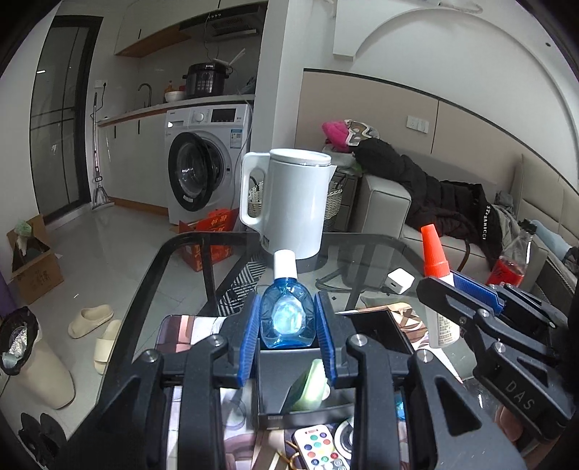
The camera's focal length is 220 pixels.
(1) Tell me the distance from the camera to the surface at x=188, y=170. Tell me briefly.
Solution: Approximately 126.0 centimetres.
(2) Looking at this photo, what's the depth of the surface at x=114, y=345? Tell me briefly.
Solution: Depth: 22.9 centimetres.
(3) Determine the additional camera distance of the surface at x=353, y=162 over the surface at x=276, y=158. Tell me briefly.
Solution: Around 78.5 centimetres deeper.
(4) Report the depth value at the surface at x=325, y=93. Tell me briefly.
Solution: Looks like 135.7 centimetres.
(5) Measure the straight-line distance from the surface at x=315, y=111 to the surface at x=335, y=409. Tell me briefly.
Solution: Roughly 170.1 centimetres in a straight line.
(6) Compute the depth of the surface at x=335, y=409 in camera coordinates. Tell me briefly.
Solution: Roughly 15.0 centimetres.
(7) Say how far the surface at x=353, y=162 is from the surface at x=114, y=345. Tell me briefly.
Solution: Somewhere around 131.4 centimetres.
